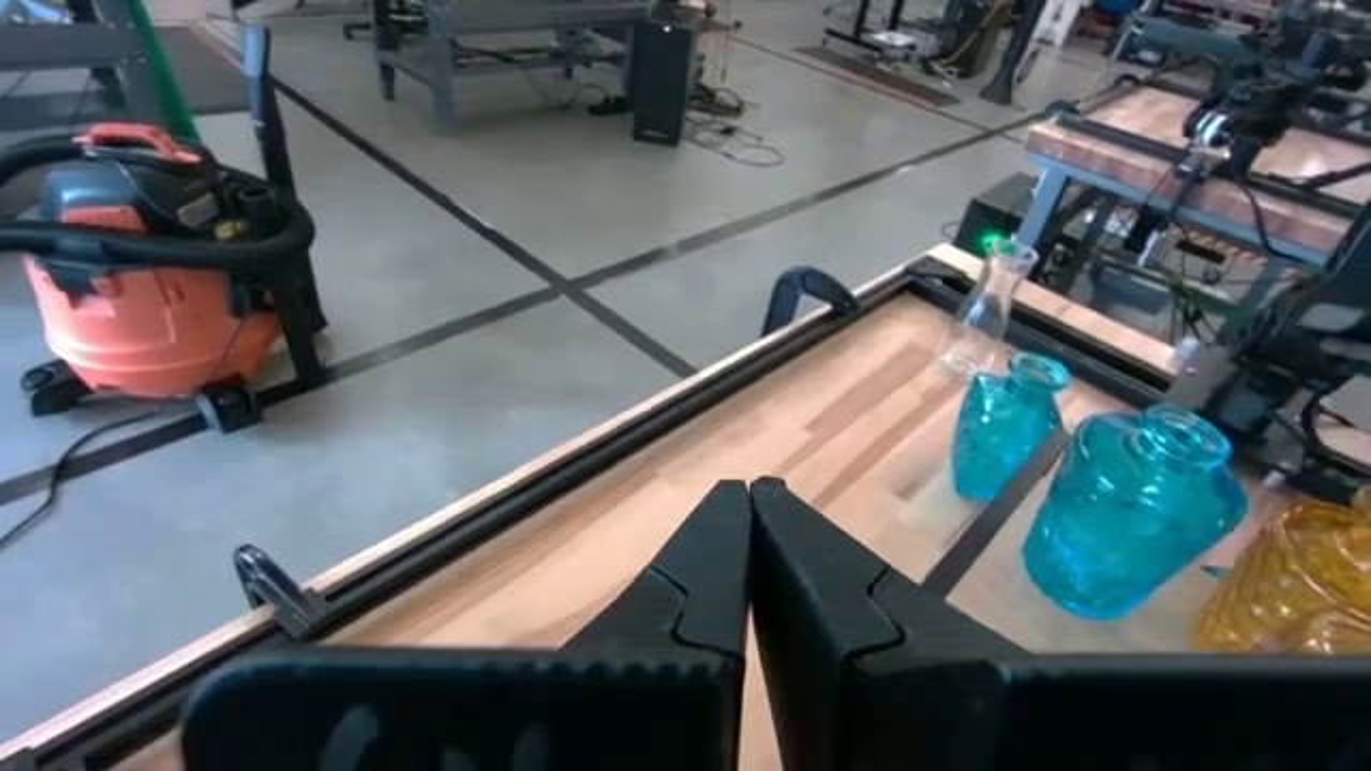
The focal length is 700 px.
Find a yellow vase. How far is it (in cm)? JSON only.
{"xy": [1288, 607], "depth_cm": 27.1}
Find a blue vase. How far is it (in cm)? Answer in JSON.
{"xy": [1144, 504], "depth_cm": 28.2}
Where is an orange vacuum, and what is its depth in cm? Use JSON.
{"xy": [163, 243], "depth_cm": 140.7}
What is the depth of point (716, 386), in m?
0.653
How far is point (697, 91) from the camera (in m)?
4.303
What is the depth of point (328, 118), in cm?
334.1
